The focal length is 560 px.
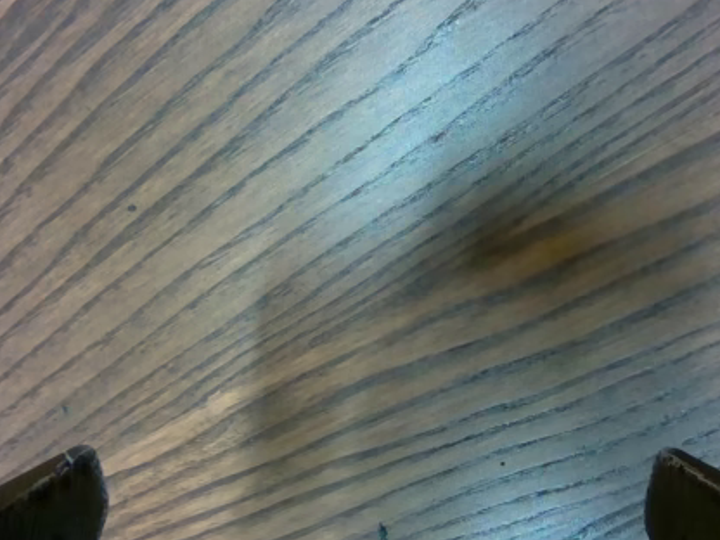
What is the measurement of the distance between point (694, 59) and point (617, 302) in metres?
0.055

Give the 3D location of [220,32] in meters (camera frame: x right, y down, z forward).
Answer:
(-0.035, -0.059, 0.141)

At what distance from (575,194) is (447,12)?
0.051 meters

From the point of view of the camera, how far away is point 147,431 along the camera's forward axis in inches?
6.45

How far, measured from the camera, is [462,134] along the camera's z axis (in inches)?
5.14

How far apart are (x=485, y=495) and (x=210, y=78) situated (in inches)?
5.02

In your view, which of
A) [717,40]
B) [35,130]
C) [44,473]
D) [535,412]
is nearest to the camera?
[44,473]

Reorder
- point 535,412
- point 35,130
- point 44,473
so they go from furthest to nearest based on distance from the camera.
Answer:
point 35,130 → point 535,412 → point 44,473

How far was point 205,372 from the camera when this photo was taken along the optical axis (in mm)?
156

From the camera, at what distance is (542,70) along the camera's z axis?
0.125 m

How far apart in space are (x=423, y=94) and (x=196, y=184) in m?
0.063

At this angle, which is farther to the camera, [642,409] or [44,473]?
[642,409]

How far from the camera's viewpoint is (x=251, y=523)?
6.31 inches

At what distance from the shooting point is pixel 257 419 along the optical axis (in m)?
0.155

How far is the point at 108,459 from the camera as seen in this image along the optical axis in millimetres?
169

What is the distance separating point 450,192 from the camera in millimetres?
133

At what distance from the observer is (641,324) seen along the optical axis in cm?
12.8

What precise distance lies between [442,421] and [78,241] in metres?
0.112

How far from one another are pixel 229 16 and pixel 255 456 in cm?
11.6

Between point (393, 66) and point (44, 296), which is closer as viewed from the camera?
point (393, 66)

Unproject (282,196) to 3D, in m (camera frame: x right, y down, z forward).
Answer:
(-0.019, -0.019, 0.143)

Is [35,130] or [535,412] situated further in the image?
[35,130]

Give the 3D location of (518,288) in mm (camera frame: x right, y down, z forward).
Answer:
(38, 4, 133)
